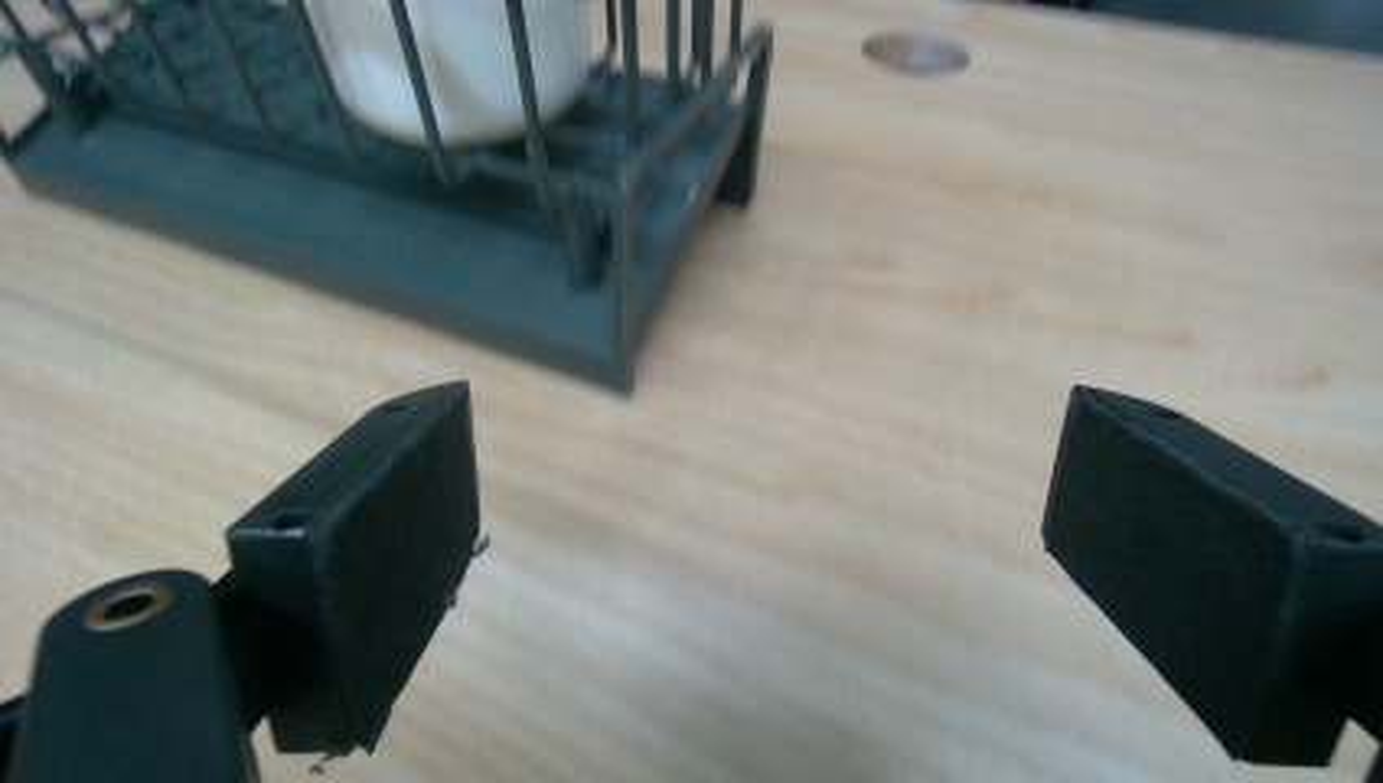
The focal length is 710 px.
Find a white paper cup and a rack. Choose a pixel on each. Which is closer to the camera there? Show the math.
White paper cup: at (464, 37), depth ≈ 15.0 cm
Rack: at (510, 239), depth ≈ 19.2 cm
Compare the depths: 15.0 < 19.2
Closer to the camera: white paper cup
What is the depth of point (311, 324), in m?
0.20
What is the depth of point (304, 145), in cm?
21.2
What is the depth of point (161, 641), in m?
0.05
